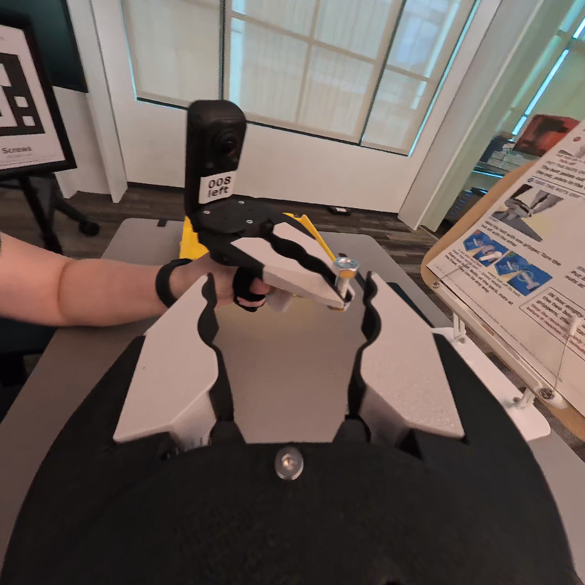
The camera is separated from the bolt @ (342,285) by 17.7 centimeters.
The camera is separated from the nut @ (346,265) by 16.7 centimeters.
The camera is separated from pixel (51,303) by 33.1 centimeters.
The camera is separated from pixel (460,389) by 6.8 centimeters.
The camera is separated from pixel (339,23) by 217.4 centimeters.
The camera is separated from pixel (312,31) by 216.5 centimeters.
